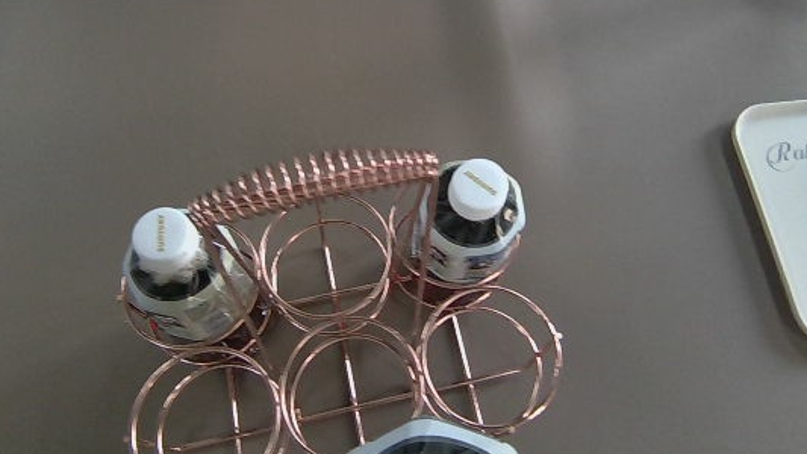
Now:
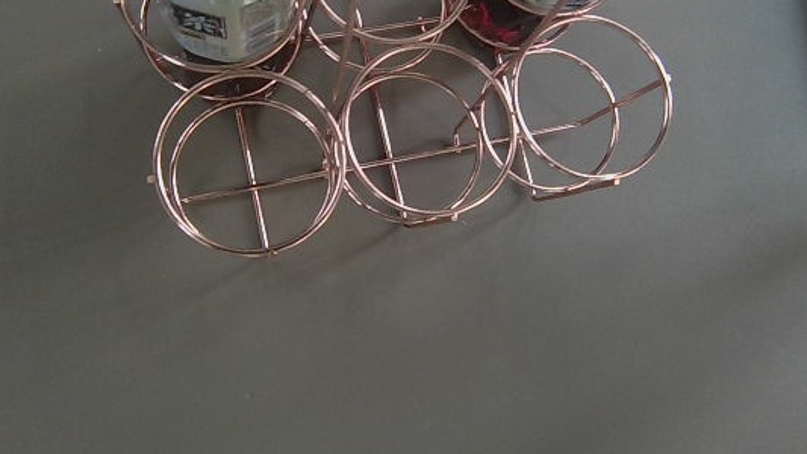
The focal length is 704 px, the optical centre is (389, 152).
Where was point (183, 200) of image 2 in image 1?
[176, 450]
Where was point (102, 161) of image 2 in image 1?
[117, 414]
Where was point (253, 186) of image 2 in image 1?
[236, 435]
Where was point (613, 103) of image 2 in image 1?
[537, 353]
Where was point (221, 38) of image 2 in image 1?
[182, 327]
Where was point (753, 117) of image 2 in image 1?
[697, 354]
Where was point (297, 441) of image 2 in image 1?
out of view
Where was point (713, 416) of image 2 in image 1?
out of view
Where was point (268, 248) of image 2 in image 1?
out of view
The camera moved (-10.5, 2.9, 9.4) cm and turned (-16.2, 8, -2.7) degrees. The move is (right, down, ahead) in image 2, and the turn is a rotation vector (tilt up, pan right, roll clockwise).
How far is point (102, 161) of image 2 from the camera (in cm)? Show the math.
Match in image 1: (117, 414)
Lens distortion: small
Without the rotation = (117, 414) rotated by (16.2, -8, 2.7) degrees = (10, 198)
Shift in x = 10 − 102 = -92 px
Pixels from centre = 10 − 389 = -379 px
Depth = (focal length × move right − pixels from centre × move ahead) / shift = (704 × (-10.5) − (-379) × 9.4) / (-92) = (-7392 − (-3562.6)) / (-92) = -3829.4 / (-92) = 41.6 cm
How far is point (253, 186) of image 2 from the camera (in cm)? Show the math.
Match in image 1: (236, 435)
Lens distortion: small
Without the rotation = (236, 435) rotated by (16.2, -8, 2.7) degrees = (135, 219)
Shift in x = 135 − 253 = -118 px
Pixels from centre = 135 − 389 = -254 px
Depth = (focal length × move right − pixels from centre × move ahead) / shift = (704 × (-10.5) − (-254) × 9.4) / (-118) = (-7392 − (-2387.6)) / (-118) = -5004.4 / (-118) = 42.4 cm
